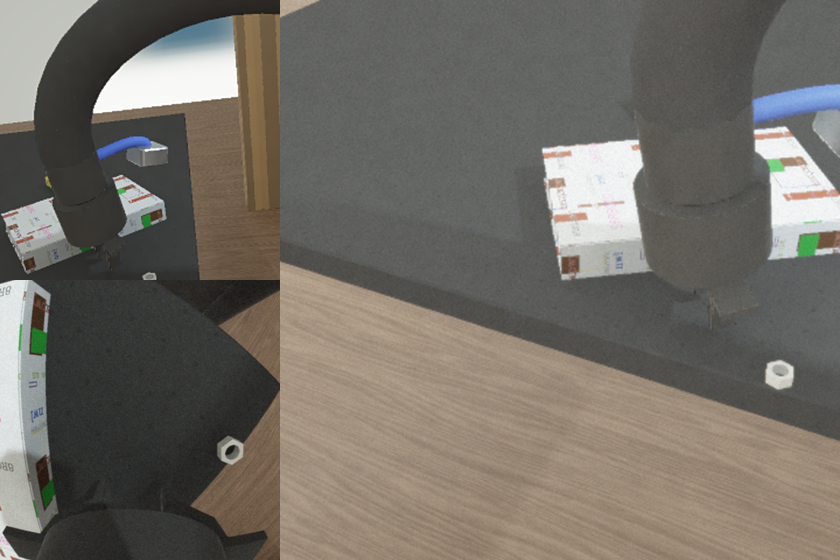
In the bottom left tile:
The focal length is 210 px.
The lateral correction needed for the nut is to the right.
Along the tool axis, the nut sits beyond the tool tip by 1 centimetre.
